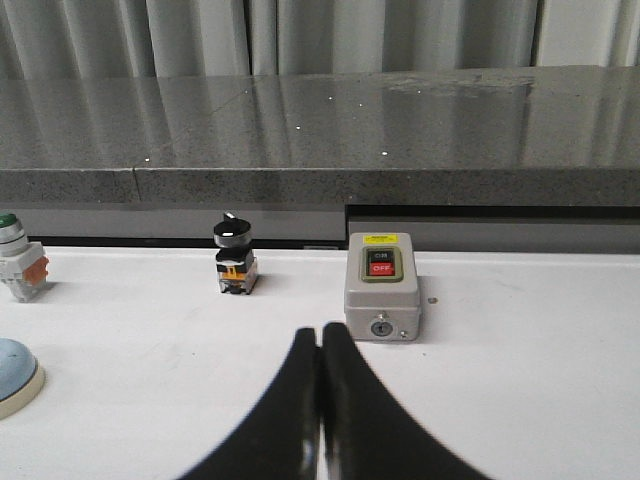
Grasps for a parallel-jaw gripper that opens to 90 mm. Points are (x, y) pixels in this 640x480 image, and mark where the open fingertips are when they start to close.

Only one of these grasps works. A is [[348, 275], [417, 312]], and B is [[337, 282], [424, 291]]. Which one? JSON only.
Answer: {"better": "B", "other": "too_narrow"}

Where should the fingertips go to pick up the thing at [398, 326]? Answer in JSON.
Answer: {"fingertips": [[334, 287], [426, 288]]}

